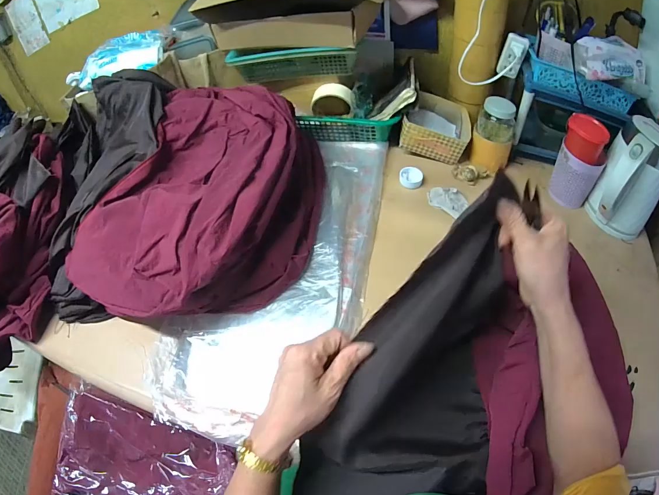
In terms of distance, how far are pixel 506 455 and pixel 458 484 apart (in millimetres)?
62

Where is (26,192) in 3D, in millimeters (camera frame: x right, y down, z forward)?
(-578, -123, 496)

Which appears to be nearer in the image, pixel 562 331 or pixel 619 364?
pixel 562 331

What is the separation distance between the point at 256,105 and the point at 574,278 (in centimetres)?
54.8

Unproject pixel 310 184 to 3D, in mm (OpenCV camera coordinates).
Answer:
(-31, -104, 582)

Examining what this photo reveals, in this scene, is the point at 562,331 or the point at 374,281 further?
the point at 374,281

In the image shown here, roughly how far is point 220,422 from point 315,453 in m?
0.133

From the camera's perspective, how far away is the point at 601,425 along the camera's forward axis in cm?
24.3

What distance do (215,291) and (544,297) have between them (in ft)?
1.285

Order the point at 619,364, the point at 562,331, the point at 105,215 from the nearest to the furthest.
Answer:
the point at 562,331, the point at 619,364, the point at 105,215

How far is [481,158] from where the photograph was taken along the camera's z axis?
2.048 feet

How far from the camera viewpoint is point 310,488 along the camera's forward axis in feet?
1.143

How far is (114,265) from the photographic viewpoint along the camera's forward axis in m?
0.420

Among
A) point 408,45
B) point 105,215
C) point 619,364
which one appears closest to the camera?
point 619,364

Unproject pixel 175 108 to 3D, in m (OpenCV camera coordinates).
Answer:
(-0.271, -0.250, 0.557)

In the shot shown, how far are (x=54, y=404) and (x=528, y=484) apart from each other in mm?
820

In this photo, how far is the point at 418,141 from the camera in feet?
2.102

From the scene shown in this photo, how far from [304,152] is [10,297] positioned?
60.9 cm

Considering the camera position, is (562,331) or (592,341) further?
(592,341)

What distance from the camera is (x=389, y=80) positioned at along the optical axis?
2.356 ft

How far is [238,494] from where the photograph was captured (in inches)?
11.23

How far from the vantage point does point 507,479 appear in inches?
11.49

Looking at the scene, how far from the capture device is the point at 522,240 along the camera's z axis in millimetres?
289
